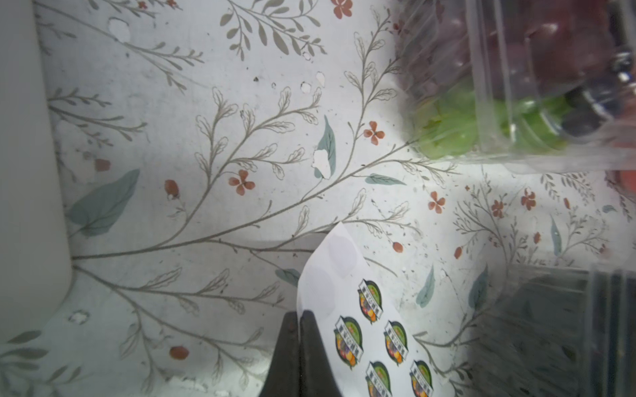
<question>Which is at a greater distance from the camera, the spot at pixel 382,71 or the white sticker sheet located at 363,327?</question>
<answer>spot at pixel 382,71</answer>
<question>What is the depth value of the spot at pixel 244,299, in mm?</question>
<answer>111</answer>
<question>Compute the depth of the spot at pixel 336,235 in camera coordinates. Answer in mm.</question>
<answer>128</answer>
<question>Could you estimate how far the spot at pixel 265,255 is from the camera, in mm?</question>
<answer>115</answer>
